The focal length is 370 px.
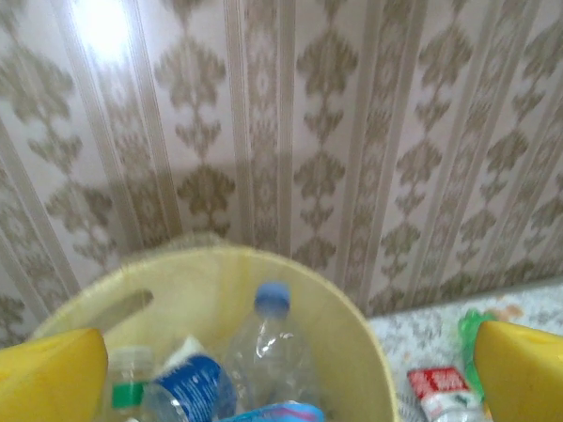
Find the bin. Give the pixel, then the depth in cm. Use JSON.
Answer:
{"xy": [212, 284], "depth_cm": 36.3}

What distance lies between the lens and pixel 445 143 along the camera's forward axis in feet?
1.58

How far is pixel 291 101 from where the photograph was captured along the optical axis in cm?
39.9

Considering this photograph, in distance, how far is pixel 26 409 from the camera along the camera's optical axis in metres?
0.07

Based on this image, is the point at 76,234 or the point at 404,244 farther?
the point at 404,244

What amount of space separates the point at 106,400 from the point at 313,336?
18.9 cm

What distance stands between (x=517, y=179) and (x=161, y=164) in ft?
1.70

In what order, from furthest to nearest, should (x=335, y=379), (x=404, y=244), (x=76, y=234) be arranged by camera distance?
(x=404, y=244), (x=76, y=234), (x=335, y=379)

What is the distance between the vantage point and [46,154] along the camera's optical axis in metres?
0.37

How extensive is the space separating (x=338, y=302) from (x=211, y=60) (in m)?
0.25

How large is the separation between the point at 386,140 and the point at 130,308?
0.35 m

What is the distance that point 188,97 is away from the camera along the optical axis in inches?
14.51

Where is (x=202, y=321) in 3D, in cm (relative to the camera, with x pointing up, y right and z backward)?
(-11.7, -8.3, -38.7)

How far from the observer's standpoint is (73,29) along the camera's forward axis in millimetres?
312

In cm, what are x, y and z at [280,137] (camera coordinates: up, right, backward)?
(8.4, -0.1, -42.0)

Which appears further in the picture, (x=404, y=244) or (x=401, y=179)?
(x=404, y=244)

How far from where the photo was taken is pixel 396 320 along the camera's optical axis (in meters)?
0.64

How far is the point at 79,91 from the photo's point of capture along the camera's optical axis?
34.0 centimetres
